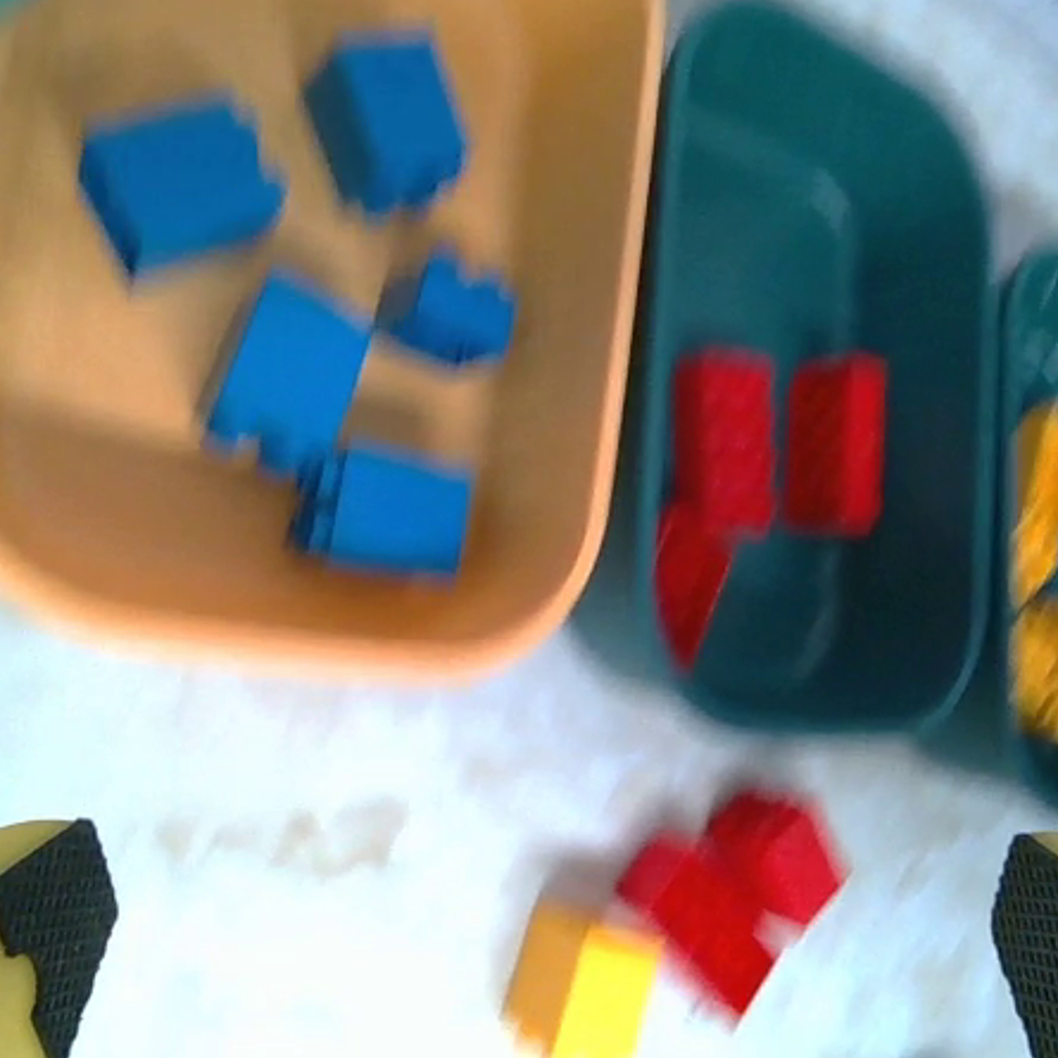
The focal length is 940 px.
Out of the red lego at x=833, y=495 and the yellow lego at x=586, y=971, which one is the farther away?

The red lego.

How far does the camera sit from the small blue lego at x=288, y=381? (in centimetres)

24.3 centimetres.

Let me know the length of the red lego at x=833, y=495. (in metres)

0.070 metres.

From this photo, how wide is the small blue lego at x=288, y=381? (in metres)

0.032 metres.

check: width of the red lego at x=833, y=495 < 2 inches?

Yes.

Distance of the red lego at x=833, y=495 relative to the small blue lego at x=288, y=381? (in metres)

0.217 metres.

